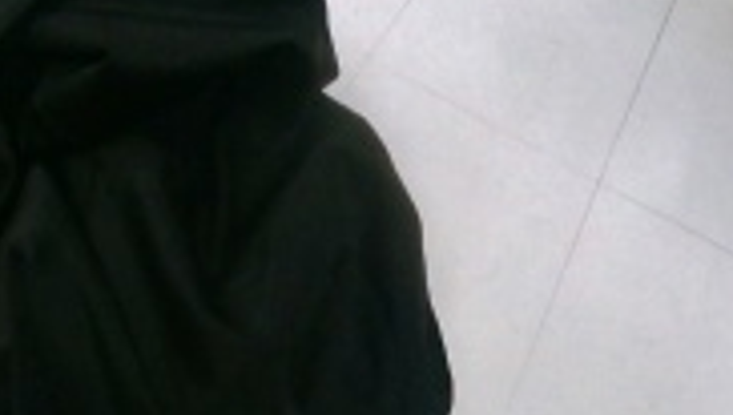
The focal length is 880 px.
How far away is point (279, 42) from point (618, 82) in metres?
0.200

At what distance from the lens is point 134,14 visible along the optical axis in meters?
0.183

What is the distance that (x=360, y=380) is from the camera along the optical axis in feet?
0.632

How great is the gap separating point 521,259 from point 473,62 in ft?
0.278

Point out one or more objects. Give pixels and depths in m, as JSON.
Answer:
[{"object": "black cloth", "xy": [122, 255], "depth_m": 0.166}]

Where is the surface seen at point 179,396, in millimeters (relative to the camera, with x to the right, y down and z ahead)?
(-34, 34, 155)

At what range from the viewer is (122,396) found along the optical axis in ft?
0.502

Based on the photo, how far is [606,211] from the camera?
0.304 metres

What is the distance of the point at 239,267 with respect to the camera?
0.194m

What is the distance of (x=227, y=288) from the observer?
19.2cm

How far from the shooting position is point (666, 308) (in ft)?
0.942

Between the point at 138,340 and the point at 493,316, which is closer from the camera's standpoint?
the point at 138,340

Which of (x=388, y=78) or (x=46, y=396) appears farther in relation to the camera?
(x=388, y=78)

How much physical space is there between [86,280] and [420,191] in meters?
0.146

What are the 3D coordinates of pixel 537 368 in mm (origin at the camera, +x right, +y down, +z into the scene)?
(50, 48, 261)

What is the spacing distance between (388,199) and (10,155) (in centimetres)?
8.1

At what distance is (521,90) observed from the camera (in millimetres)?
327

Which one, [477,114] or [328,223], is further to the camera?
[477,114]
